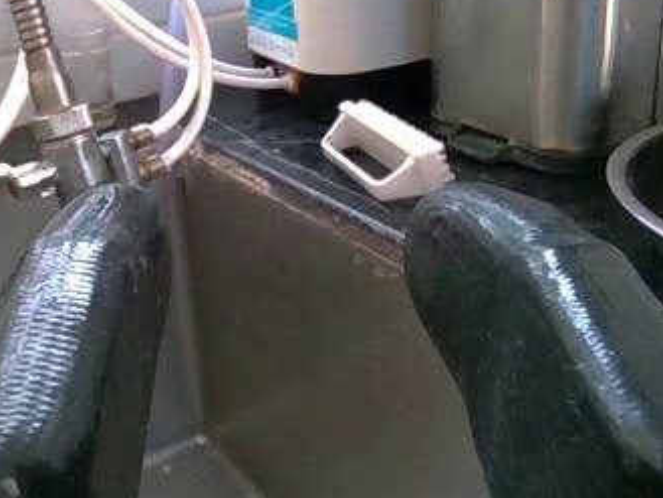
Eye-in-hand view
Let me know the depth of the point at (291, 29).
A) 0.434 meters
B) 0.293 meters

A)

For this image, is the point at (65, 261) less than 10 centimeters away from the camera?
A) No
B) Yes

B)

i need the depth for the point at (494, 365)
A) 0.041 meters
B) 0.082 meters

B)

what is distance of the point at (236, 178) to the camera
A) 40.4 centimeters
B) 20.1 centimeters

A)

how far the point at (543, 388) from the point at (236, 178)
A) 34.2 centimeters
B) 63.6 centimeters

A)

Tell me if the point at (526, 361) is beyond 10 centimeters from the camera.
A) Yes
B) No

B)

